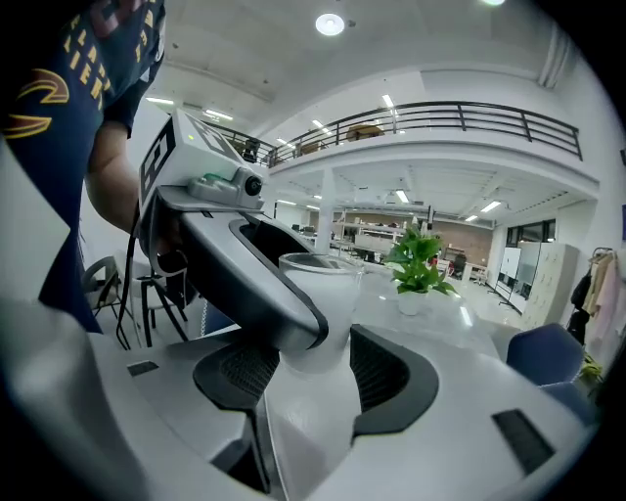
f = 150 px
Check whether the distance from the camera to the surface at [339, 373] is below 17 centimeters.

Nope.

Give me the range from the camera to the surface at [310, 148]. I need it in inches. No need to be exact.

144 inches.

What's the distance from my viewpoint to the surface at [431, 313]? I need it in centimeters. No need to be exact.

47 centimeters.

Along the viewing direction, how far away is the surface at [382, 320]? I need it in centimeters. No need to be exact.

44 centimeters.

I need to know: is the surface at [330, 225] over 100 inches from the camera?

Yep.

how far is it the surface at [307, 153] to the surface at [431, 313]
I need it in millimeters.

4558 millimeters.

